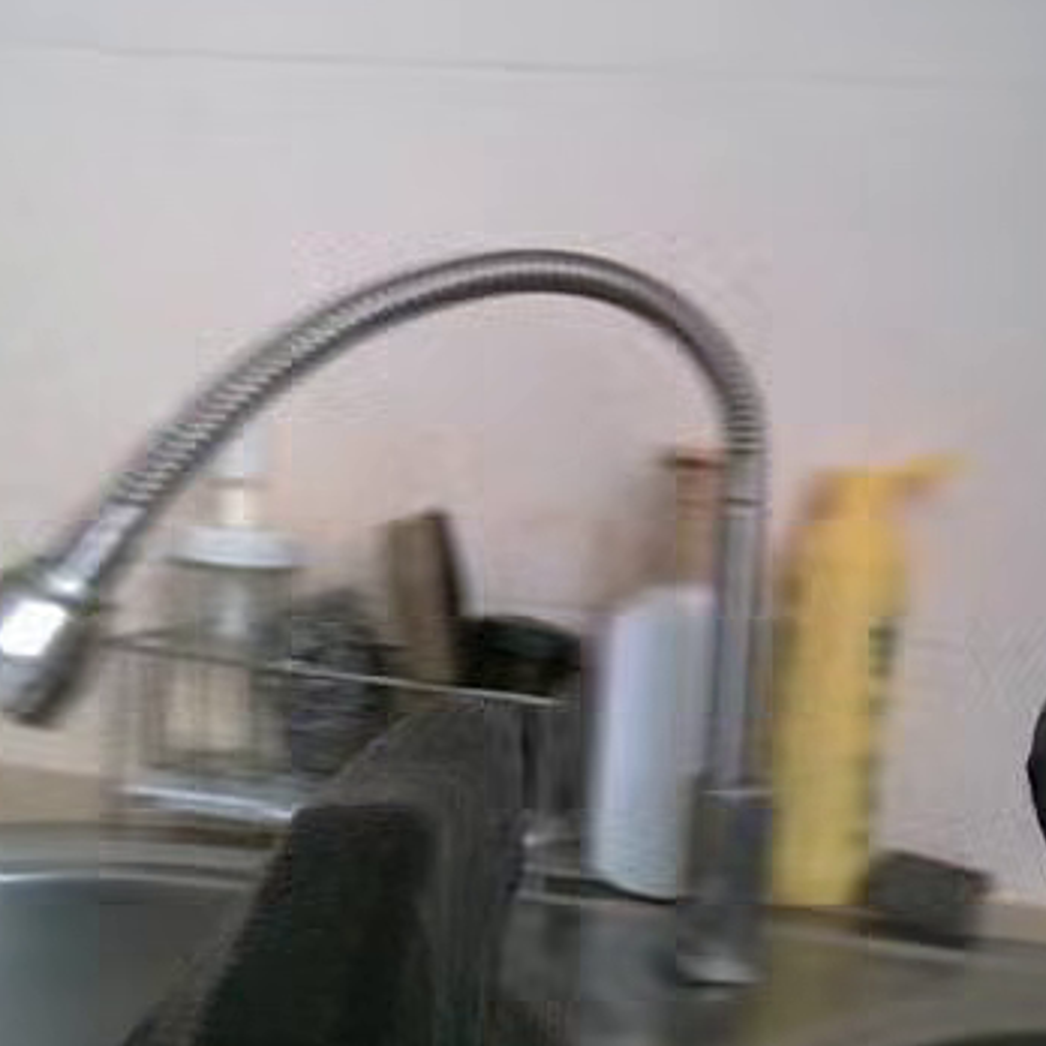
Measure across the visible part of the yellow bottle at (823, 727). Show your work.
Physical span ≈ 19.0 cm
Edge pixels: (786, 904), (878, 469)
Apparent span = √((878 − 786)² + (904 − 469)²) = 445 px
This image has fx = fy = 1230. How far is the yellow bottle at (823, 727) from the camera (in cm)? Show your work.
Distance from the camera = focal length × physical span / apparent span = 1230 × 19.0 / 445 = 52.5 cm
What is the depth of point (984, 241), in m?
0.53
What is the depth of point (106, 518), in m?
0.35
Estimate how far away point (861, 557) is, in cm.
51.0
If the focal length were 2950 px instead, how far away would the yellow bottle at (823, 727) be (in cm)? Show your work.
Distance from the camera = focal length × physical span / apparent span = 2950 × 19.0 / 445 = 126.0 cm
